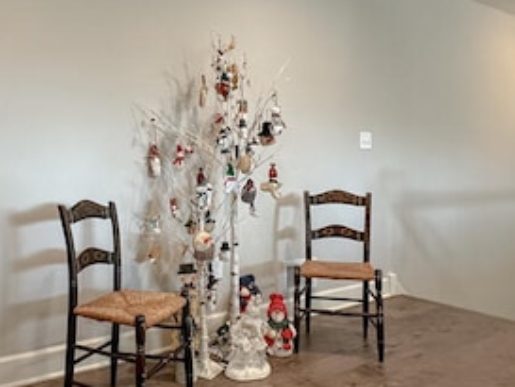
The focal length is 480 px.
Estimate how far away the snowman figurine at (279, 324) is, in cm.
262.3
